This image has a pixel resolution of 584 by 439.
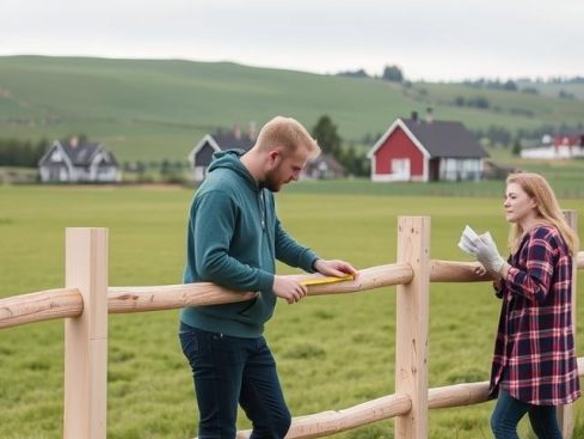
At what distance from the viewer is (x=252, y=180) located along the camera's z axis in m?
4.76

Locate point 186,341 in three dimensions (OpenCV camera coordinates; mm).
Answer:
(-466, 540, 4791)

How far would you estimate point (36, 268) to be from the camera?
89.1 ft

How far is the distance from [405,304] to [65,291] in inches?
89.7

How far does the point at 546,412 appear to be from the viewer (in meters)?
5.86

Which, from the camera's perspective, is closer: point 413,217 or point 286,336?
point 413,217

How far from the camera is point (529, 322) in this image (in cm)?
579

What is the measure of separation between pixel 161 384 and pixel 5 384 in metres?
1.87

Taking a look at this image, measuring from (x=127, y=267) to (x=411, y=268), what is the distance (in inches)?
862

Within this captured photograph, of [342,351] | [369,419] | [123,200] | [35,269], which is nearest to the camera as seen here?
[369,419]

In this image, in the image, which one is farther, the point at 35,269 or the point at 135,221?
the point at 135,221

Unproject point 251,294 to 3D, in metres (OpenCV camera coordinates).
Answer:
(-0.18, 0.33, 4.76)

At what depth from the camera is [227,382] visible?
4.65 metres

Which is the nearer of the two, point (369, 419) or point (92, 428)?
point (92, 428)

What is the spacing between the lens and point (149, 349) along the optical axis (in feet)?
50.5

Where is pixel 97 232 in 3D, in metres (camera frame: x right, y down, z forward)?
(-0.75, 0.05, 4.19)

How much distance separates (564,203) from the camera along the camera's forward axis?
61623mm

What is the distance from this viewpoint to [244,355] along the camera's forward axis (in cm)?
474

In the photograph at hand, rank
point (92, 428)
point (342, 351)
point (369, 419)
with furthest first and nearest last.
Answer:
point (342, 351), point (369, 419), point (92, 428)

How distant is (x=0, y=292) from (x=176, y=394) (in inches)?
451

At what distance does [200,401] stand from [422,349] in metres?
1.55

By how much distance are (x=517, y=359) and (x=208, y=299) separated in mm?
2001

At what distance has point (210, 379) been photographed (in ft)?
15.3
